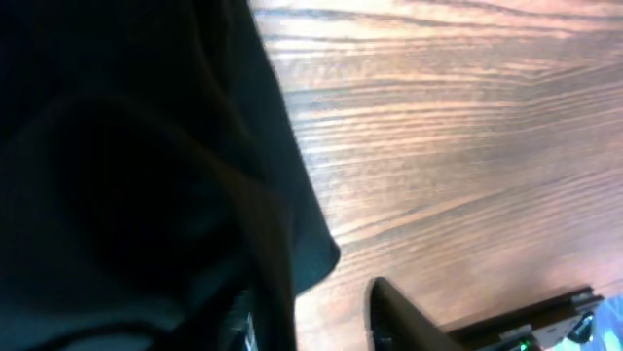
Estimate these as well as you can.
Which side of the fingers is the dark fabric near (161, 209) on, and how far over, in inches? Roughly 2.8 in to the left for the dark fabric.
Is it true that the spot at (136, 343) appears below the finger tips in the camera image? Yes.
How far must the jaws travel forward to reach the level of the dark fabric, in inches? Around 2.3 in to go.
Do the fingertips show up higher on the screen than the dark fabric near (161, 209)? No.
